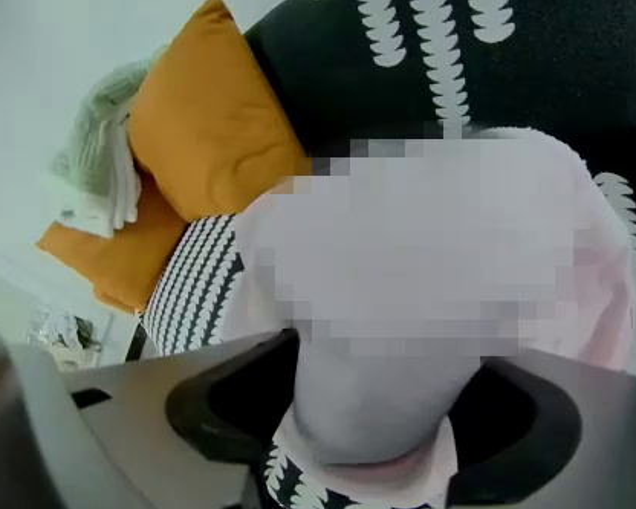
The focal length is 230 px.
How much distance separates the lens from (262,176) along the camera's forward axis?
411mm

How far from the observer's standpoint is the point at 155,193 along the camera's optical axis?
0.589 m

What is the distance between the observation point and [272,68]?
32.5 centimetres

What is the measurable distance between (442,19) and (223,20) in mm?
321

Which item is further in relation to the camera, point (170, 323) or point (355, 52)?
point (170, 323)

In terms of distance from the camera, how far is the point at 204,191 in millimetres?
496

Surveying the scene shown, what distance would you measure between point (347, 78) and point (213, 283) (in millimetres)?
448

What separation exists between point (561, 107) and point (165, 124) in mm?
648

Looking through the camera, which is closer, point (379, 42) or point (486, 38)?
point (486, 38)

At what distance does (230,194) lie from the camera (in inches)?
18.48

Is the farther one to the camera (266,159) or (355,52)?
(266,159)

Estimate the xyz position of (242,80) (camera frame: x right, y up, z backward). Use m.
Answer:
(-0.132, 0.269, -0.303)

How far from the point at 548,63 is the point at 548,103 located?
0.053 m

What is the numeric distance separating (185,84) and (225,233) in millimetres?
324

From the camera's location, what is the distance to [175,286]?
1.907ft

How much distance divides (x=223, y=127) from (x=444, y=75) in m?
0.353

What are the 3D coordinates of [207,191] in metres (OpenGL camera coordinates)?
(-0.250, 0.132, -0.490)

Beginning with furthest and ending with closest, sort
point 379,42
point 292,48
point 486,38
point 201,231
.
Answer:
point 201,231, point 292,48, point 379,42, point 486,38

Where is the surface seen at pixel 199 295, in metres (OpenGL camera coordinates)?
(-0.250, -0.090, -0.481)

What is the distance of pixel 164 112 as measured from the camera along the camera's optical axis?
13.97 inches

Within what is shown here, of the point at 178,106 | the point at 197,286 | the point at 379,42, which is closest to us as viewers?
the point at 379,42

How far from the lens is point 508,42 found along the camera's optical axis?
136 mm

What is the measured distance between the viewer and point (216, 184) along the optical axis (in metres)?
0.454
